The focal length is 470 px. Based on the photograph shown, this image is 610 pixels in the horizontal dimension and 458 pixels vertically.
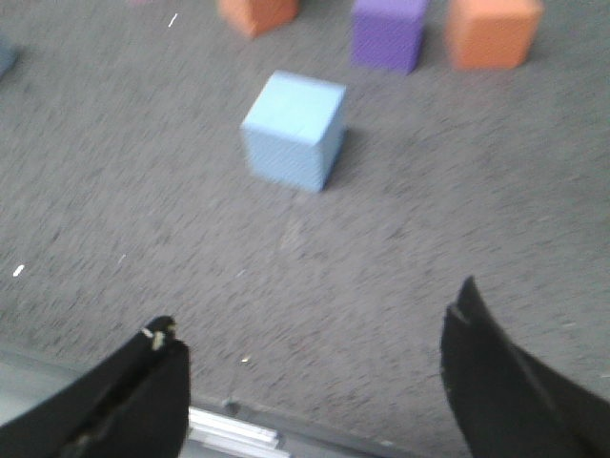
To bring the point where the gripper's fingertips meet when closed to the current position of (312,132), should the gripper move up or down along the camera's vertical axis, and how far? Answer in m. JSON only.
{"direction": "up", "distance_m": 0.093}

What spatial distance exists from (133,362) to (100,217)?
30.7 cm

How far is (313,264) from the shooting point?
0.34 metres

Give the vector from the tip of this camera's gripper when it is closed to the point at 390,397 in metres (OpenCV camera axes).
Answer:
(0.051, 0.078, 0.173)

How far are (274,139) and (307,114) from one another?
3.1cm

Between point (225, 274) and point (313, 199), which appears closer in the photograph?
point (225, 274)

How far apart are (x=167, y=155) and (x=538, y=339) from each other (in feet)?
1.03

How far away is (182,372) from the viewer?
0.11 meters

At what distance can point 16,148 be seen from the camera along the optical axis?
41.0 cm

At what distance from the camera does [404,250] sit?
346 mm

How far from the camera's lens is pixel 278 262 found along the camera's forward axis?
13.49 inches

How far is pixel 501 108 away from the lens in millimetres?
425

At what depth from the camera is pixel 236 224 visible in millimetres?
362

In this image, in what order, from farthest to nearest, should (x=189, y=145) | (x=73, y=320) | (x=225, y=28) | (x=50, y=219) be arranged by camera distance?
(x=225, y=28), (x=189, y=145), (x=50, y=219), (x=73, y=320)

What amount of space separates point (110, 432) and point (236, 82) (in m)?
0.41

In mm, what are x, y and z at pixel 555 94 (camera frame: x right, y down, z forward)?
(231, -112, 433)

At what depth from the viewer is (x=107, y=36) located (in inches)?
19.60

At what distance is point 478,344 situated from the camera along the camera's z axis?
3.70 inches

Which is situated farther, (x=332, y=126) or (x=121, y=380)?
(x=332, y=126)

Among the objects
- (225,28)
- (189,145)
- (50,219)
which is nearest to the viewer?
(50,219)

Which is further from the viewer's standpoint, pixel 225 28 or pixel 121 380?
pixel 225 28

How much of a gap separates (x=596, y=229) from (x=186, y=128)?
34.0cm

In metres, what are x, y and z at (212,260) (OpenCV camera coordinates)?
(-0.066, 0.031, 0.345)

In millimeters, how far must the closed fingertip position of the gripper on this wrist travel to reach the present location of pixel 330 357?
197

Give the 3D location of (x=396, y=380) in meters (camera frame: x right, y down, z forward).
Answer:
(0.059, 0.101, 0.294)

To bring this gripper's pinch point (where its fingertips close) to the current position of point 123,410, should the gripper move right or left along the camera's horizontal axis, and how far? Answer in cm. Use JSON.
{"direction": "left", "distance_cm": 3.4}

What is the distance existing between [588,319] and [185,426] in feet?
0.97
